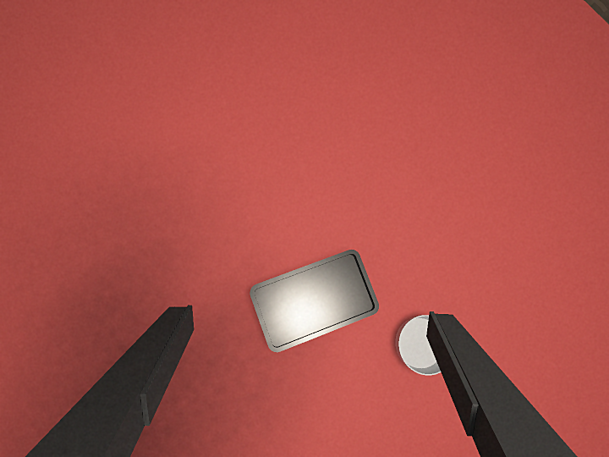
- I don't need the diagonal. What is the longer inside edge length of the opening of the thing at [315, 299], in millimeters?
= 113
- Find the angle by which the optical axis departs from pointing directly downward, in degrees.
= 11
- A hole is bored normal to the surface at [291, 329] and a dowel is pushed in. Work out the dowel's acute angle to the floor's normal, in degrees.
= 0
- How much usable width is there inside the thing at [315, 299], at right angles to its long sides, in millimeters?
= 63
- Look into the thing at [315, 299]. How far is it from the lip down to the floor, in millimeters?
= 10
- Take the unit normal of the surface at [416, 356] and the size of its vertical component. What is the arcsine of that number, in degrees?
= 90
